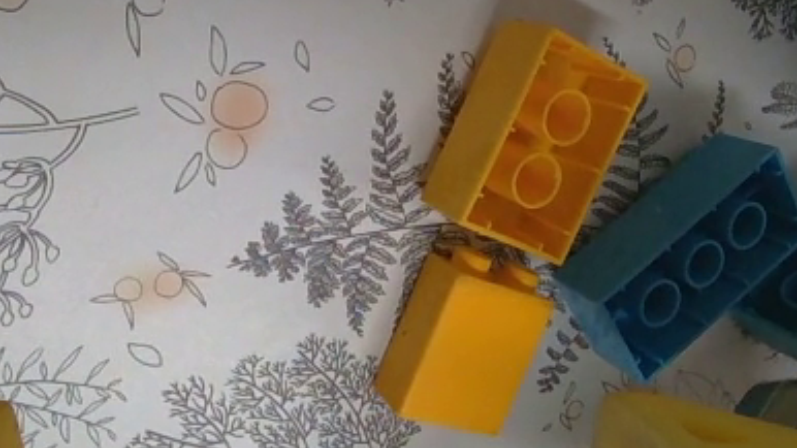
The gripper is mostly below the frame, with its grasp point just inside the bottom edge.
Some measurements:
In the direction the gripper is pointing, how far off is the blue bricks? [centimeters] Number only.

10.2

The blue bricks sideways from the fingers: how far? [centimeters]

right 9.7

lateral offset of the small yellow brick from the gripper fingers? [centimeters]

right 3.8

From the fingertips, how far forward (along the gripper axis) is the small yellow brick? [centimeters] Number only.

8.4

